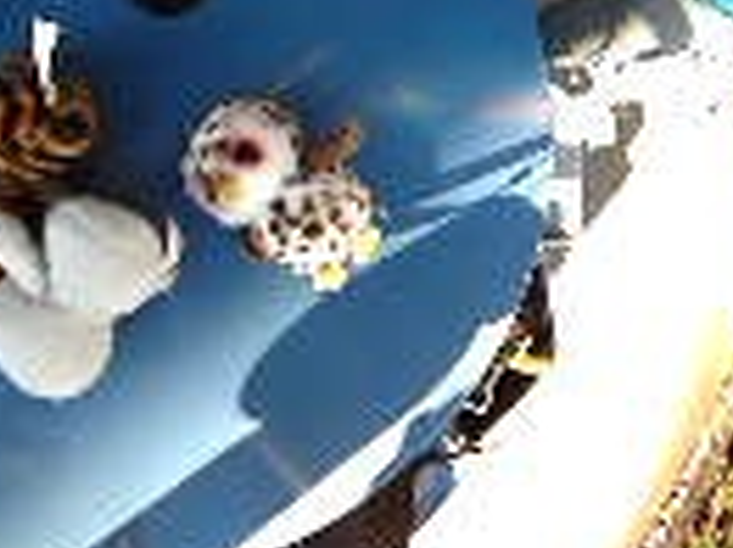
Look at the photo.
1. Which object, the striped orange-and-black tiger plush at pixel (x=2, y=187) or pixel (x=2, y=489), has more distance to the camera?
pixel (x=2, y=489)
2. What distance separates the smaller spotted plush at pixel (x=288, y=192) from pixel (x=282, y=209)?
1.3 cm
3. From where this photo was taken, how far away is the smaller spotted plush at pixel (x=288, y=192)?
28.0 cm
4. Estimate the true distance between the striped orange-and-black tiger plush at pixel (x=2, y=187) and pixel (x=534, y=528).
247.0 cm
